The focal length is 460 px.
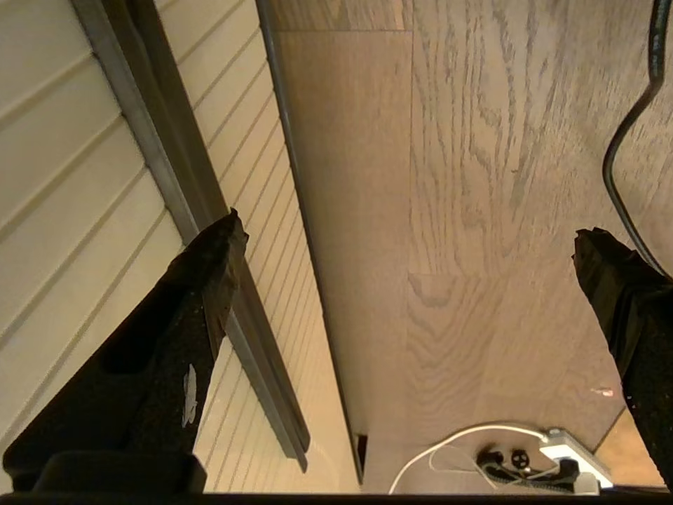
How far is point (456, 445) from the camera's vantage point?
36.39 inches

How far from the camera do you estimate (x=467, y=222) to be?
0.510 metres

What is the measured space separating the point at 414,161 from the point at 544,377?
1.513 feet

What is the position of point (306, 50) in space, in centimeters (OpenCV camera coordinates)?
(-2.6, -17.7, 40.5)

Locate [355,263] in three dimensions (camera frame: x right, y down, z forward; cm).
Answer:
(2.6, 1.4, 58.9)

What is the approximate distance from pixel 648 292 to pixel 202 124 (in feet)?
0.661

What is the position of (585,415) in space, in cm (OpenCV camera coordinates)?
(43.8, 28.7, 77.0)

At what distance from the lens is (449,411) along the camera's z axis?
0.834 meters

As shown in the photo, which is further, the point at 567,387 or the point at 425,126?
the point at 567,387

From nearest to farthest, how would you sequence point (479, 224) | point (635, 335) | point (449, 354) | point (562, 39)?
point (635, 335) → point (562, 39) → point (479, 224) → point (449, 354)

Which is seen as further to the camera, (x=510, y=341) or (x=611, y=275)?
(x=510, y=341)

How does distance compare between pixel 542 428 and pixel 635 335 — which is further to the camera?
pixel 542 428

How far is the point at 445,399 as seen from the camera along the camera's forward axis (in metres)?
0.806

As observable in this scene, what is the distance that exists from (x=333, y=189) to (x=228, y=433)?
0.978ft

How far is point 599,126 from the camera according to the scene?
403mm

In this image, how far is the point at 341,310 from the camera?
26.25 inches

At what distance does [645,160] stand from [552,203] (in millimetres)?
93

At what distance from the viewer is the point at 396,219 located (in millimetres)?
523

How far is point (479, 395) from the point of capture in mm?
777

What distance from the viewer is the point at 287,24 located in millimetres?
395

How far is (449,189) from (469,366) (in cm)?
35.9

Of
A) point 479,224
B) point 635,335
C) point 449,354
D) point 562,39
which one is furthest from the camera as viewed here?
point 449,354

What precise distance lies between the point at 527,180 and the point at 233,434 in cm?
36.2
